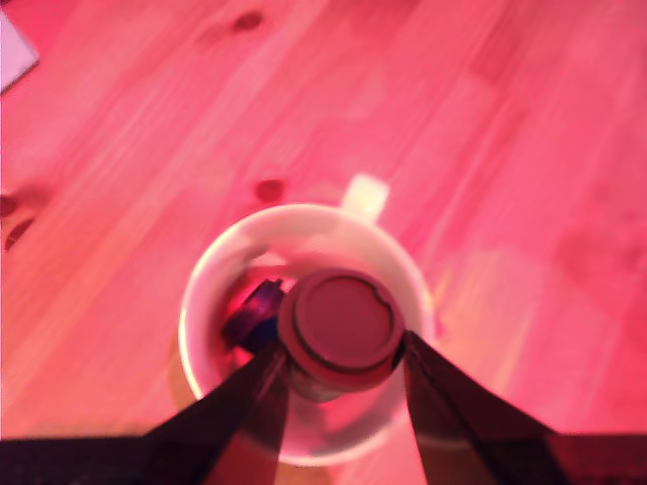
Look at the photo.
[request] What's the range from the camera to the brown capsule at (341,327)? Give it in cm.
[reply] 11.5 cm
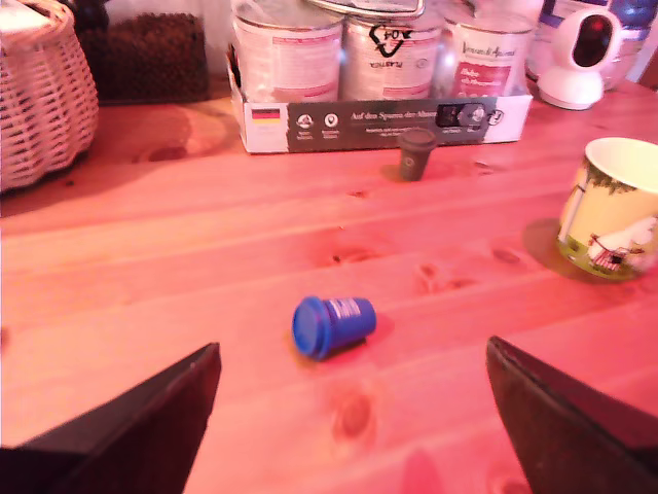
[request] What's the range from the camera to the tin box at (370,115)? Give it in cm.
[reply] 46.5 cm
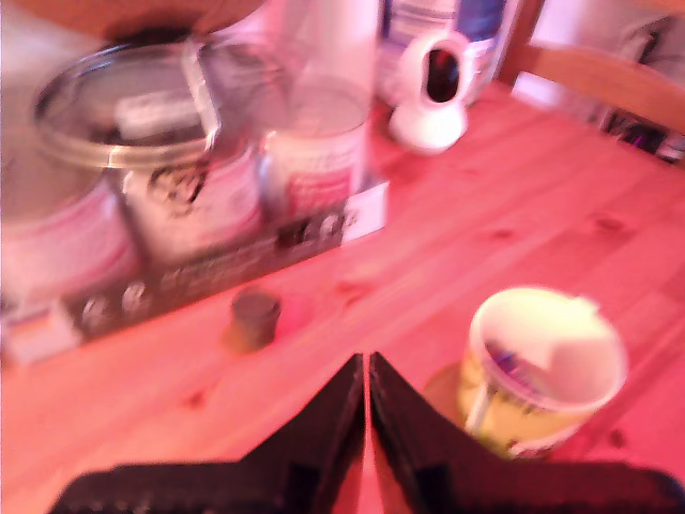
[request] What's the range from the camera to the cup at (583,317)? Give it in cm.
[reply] 28.7 cm
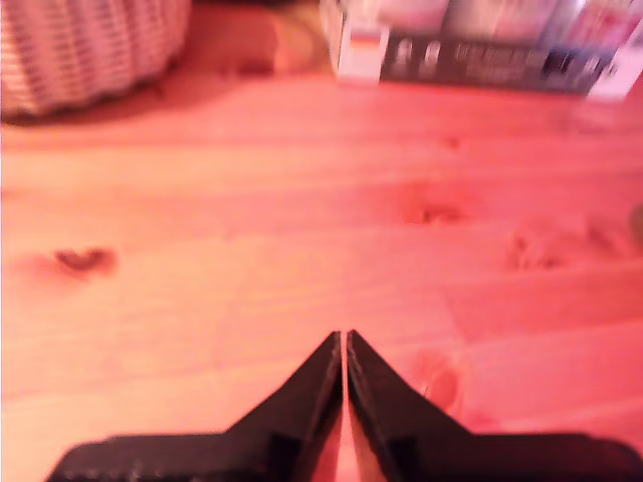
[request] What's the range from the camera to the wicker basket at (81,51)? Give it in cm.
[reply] 30.9 cm
